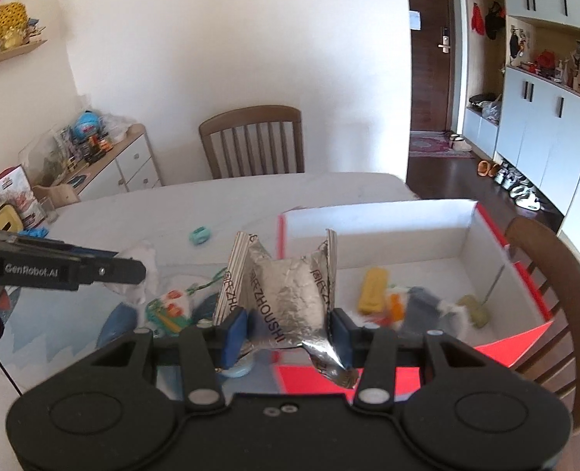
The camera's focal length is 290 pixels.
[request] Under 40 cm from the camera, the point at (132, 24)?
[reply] no
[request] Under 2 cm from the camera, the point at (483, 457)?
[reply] no
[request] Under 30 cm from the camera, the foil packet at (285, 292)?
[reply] yes
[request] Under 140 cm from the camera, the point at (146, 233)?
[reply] yes
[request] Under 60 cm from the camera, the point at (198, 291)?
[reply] yes
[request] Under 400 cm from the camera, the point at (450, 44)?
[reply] yes
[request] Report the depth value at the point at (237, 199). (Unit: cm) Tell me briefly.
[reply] Roughly 61.9 cm from the viewpoint.
